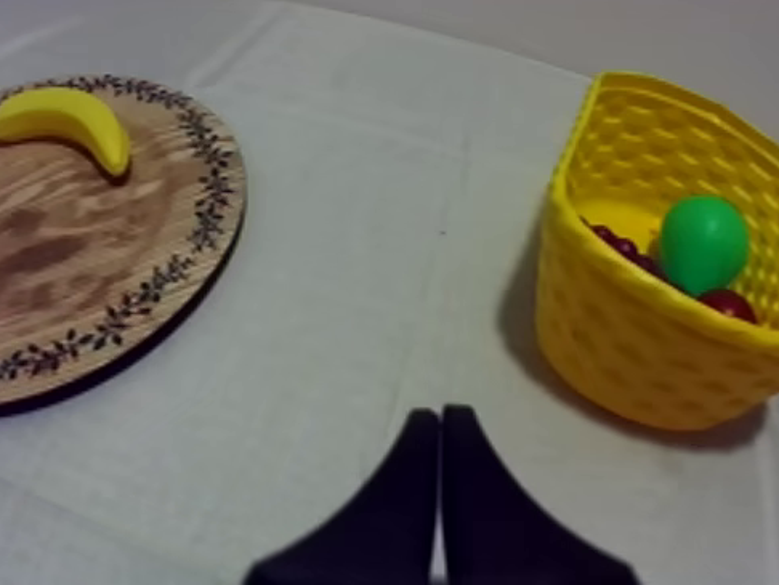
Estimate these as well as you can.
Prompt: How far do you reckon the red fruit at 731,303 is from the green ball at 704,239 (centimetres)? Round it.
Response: 5 centimetres

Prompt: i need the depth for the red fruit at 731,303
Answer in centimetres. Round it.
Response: 37 centimetres

